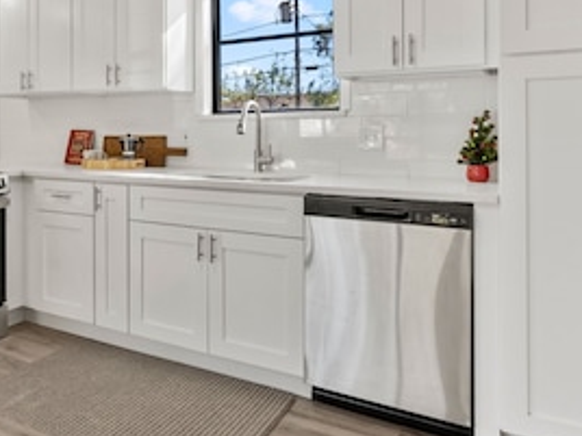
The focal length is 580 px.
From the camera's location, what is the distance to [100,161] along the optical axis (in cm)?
336

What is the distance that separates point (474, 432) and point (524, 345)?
39 centimetres

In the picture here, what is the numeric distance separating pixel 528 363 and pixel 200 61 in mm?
2242

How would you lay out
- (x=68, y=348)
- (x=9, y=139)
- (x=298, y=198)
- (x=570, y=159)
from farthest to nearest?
(x=9, y=139), (x=68, y=348), (x=298, y=198), (x=570, y=159)

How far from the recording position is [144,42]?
3.21m

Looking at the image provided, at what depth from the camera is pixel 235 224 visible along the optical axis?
2726 mm

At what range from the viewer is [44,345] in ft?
10.3

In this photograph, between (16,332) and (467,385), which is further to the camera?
(16,332)

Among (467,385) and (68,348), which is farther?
(68,348)

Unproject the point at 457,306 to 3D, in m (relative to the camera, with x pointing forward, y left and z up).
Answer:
(2.37, -0.58, -0.31)

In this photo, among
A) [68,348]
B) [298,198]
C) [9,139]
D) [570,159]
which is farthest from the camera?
[9,139]

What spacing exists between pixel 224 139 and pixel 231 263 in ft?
3.05

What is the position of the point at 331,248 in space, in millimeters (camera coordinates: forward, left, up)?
(2541, -142, -110)

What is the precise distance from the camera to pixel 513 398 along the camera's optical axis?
7.69ft

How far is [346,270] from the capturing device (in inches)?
99.4

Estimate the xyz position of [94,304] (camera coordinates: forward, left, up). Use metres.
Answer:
(3.16, 1.11, -0.48)

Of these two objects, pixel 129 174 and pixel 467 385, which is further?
pixel 129 174

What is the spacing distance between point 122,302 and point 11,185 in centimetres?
101

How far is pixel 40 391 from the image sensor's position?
2.61 m

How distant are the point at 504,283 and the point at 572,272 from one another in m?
0.21

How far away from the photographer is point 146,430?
2.38m

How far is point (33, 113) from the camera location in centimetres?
406

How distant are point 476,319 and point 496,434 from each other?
41 centimetres
